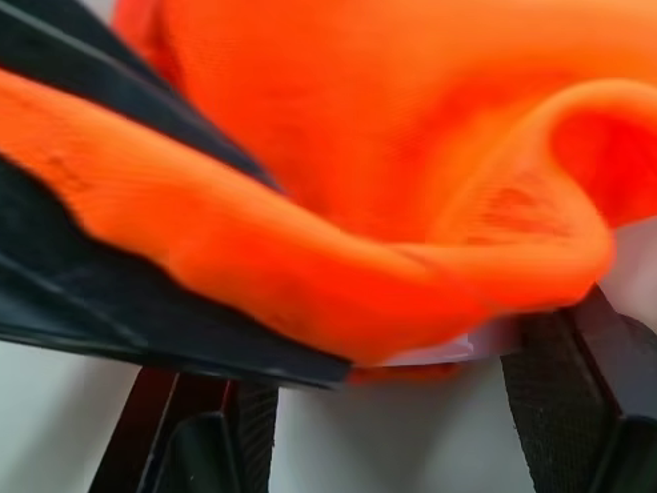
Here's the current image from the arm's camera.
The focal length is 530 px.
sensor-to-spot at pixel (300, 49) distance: 8 cm.
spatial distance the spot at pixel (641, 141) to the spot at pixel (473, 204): 3 cm.
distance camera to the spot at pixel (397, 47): 8 cm.
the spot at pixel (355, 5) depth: 8 cm.
